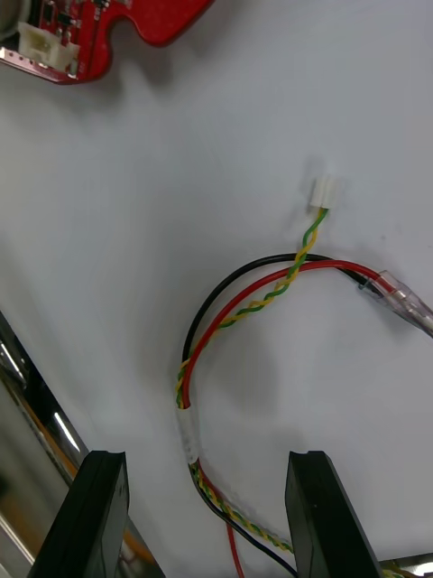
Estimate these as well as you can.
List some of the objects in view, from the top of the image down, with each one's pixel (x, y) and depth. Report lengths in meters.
1. red circuit board: [87, 24]; 0.070 m
2. red black wire cable: [361, 275]; 0.097 m

